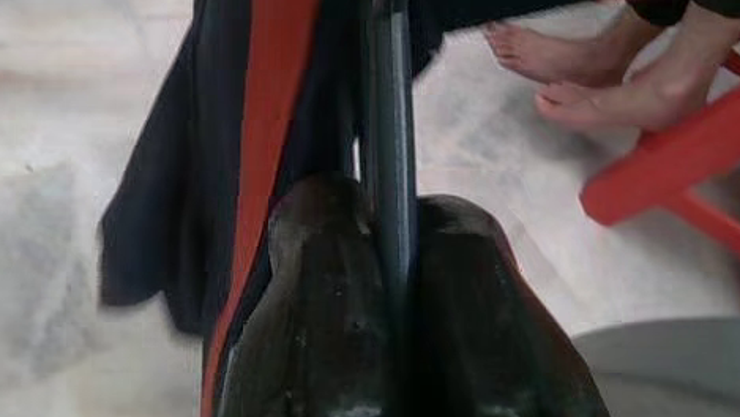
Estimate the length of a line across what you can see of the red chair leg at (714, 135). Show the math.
Real span ≈ 7.6 cm
Endpoints: (700, 113), (732, 165)
Span in the image = √((732 - 700)² + (165 - 113)²) = 61 px
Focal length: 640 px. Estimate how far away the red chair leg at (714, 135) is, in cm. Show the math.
Distance from the camera = focal length × real span / span in the image = 640 × 7.6 / 61 = 79.7 cm
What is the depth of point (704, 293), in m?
0.940
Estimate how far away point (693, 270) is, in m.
0.956
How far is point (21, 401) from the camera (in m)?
0.691
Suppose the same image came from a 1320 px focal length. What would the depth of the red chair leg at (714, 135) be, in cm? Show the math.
Distance from the camera = focal length × real span / span in the image = 1320 × 7.6 / 61 = 164.5 cm
